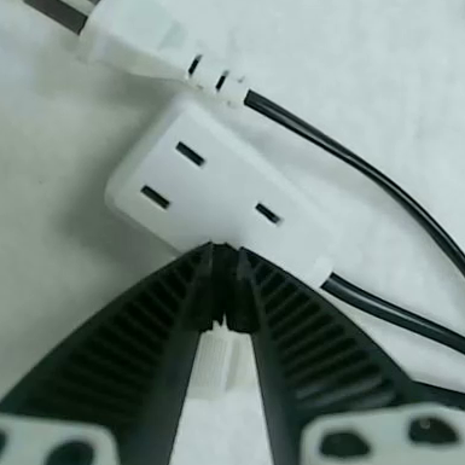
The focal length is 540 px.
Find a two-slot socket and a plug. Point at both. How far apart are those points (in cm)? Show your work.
Two-slot socket: pixel (182, 147), depth ≈ 13.7 cm
Plug: pixel (129, 33), depth ≈ 12.2 cm
Offset in the image plane ≈ 2.6 cm
Depth offset = 13.7 - 12.2 = 1.5 cm
Straight-line distance = √(offset in the image plane² + depth offset²) = √(2.6² + 1.5²) = 3.0 cm
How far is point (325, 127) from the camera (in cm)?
15.7
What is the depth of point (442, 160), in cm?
16.6
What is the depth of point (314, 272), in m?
0.146
